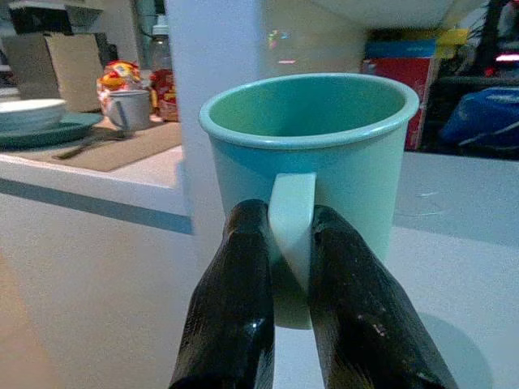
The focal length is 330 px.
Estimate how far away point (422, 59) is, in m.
0.68
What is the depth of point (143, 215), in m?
0.45
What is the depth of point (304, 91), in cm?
16.8
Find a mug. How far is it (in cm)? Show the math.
Position in the image: (128, 105)
Edges: (106, 110), (148, 110)
Span in the image = 148 - 106 = 42 px
True span ≈ 8.6 cm
Depth = focal length · true span / span in the image = 330 · 8.6 / 42 = 67.6 cm
